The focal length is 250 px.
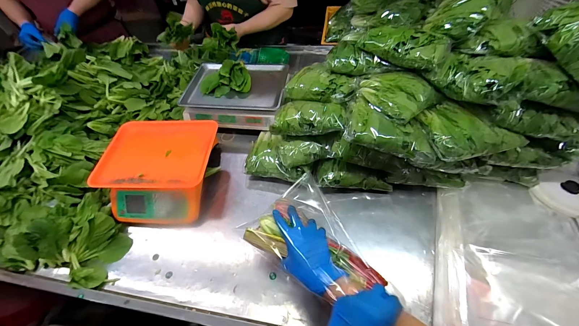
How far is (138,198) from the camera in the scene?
66.3 cm

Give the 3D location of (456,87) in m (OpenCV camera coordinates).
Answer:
(0.375, -0.170, 0.554)

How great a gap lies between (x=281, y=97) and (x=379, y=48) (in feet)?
1.046

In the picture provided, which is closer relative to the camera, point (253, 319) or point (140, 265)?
point (253, 319)

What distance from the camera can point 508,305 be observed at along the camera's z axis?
0.495 metres

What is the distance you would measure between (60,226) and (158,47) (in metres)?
1.008

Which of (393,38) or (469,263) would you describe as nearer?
(469,263)

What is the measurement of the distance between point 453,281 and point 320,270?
1.054 ft

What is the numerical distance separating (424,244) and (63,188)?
1.009 metres

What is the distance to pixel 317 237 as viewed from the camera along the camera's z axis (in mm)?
480

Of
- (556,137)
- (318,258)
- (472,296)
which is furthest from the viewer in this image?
(556,137)

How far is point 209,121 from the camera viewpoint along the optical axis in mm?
744

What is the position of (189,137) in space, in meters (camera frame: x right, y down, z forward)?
(-0.288, -0.073, 0.709)

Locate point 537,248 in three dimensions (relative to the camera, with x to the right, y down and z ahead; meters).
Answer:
(0.546, 0.188, 0.541)

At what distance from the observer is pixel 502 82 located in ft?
1.632

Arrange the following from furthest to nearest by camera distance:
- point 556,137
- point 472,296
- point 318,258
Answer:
point 556,137 > point 472,296 > point 318,258

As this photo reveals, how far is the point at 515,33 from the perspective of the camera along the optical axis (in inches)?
22.21

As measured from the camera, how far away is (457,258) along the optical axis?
0.544m

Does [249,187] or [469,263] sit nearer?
[469,263]

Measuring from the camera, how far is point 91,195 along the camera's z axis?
665mm

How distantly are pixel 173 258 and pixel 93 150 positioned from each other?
43.8 centimetres

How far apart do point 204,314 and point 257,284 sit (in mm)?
124

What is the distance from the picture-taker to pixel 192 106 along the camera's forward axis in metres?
0.819
